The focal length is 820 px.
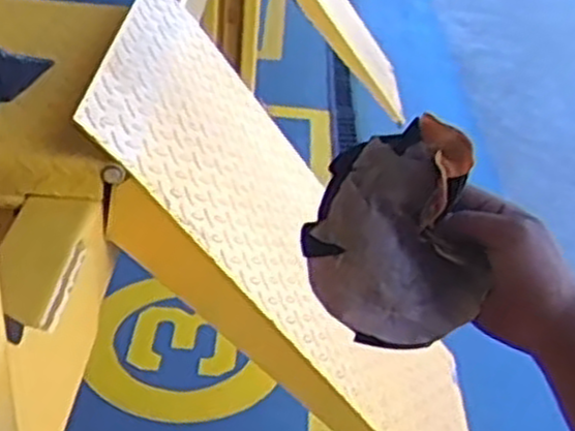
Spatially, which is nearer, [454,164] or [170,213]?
[454,164]

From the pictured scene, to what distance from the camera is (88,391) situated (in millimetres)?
2175

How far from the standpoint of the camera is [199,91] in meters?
1.175

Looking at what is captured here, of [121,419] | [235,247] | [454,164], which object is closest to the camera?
[454,164]

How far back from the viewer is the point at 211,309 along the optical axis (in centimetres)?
99.5

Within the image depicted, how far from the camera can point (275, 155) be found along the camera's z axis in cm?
134.6

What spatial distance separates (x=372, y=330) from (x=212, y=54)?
31.11 inches

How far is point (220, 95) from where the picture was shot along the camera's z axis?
4.137 ft

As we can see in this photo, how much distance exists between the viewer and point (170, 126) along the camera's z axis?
1.031 metres

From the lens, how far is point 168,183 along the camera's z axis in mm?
950

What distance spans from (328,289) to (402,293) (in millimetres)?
54

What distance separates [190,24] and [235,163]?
25.1 centimetres

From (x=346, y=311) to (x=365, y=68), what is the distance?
2093mm

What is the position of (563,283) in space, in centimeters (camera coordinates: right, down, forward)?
(18.8, 4.6, 55.5)

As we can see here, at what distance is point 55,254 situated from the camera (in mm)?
931

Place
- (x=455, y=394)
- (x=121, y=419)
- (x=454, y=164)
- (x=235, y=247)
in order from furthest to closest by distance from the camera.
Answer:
(x=121, y=419), (x=455, y=394), (x=235, y=247), (x=454, y=164)

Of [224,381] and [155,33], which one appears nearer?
[155,33]

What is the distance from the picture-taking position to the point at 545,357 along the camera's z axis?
0.571 metres

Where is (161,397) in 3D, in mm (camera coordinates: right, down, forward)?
(-337, 488, 2199)

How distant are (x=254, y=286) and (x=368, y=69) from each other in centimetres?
172.3

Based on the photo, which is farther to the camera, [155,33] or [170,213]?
[155,33]

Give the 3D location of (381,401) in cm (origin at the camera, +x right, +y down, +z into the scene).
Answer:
(13.5, 26.8, 117.8)

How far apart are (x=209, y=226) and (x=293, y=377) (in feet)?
0.744
